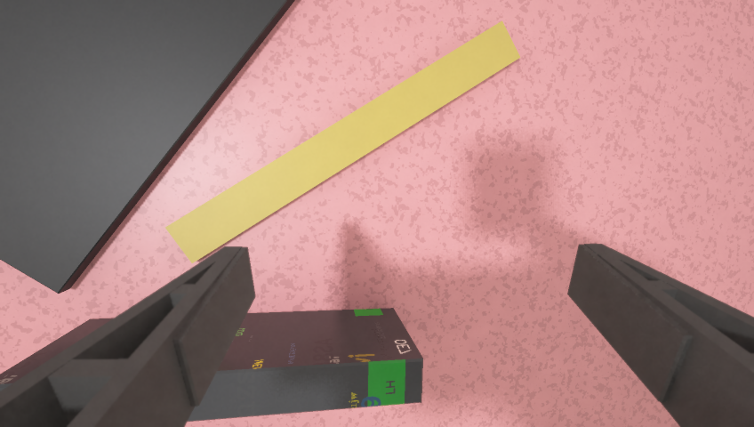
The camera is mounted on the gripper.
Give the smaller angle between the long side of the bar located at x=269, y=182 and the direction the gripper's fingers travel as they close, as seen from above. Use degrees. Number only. 32
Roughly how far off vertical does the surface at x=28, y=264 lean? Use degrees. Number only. 90
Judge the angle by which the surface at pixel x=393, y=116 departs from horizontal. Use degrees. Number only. 0
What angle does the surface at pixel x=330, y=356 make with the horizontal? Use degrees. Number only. 90
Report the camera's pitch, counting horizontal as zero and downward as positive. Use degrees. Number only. 79
